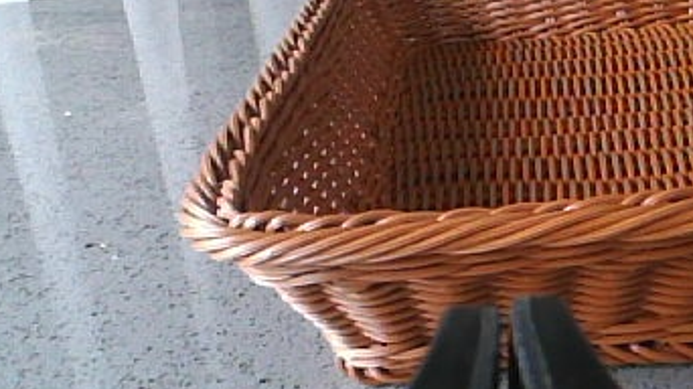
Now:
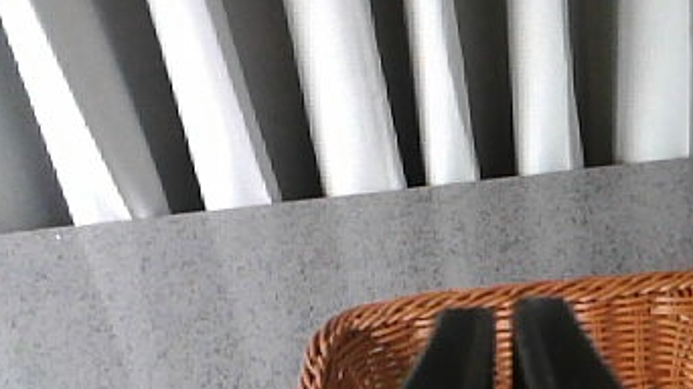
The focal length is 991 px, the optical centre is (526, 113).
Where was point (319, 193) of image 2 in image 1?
out of view
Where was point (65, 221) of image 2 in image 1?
out of view
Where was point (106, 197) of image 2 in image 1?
out of view
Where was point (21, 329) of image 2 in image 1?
[62, 38]
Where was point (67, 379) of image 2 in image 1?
[103, 59]
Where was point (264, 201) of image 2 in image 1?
out of view
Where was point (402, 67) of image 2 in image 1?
out of view
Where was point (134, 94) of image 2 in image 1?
out of view
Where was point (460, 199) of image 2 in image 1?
out of view
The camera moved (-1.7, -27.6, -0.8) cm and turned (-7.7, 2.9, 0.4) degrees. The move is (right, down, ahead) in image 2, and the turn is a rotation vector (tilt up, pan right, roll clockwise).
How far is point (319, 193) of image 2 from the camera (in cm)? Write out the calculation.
Same point in image 1: out of view, so can't triangulate
Estimated depth ≈ 79.5 cm
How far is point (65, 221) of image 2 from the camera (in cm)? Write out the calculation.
Same point in image 1: out of view, so can't triangulate
Estimated depth ≈ 76.7 cm
